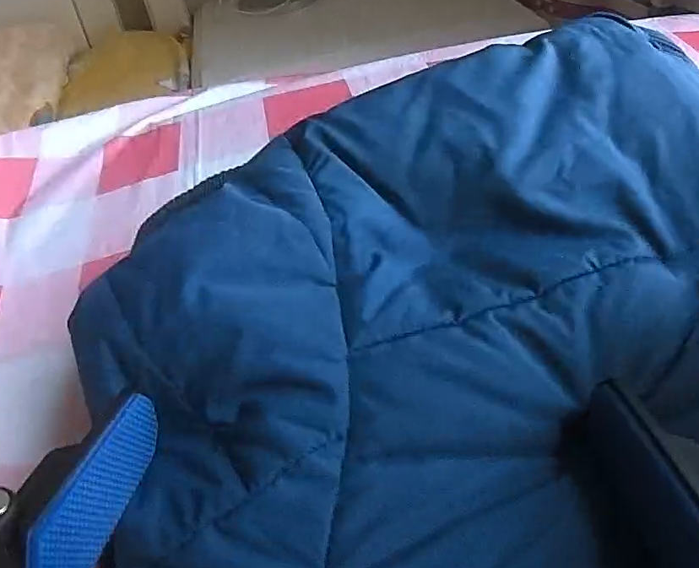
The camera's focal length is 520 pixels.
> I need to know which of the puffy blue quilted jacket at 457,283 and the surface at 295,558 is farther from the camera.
puffy blue quilted jacket at 457,283
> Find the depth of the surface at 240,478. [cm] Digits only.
10
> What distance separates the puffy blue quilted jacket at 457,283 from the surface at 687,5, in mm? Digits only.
727
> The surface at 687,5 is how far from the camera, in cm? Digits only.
54
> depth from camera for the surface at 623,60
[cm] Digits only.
14
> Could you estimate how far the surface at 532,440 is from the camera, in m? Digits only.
0.10
